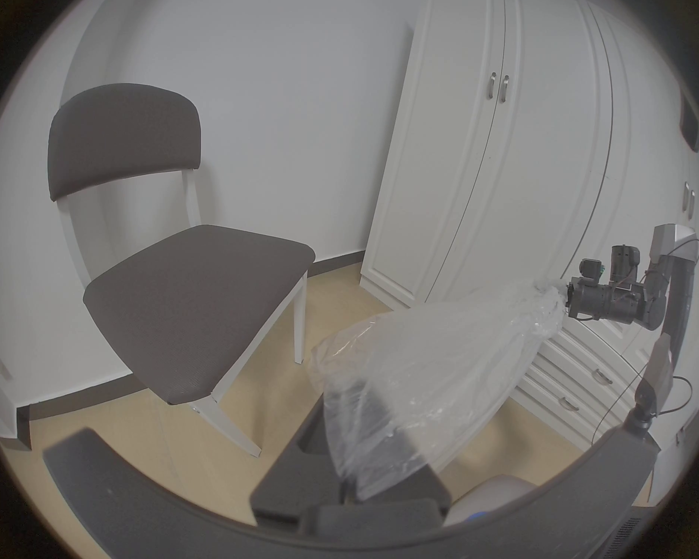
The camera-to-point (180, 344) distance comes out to 17 cm.
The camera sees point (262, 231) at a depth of 78 cm.
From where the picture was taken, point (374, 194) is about 114 cm away.
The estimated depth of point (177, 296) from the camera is 23 cm.
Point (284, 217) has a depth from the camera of 82 cm.
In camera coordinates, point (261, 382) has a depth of 55 cm.
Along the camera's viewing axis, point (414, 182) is 71 cm out.
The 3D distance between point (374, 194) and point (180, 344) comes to 120 cm.
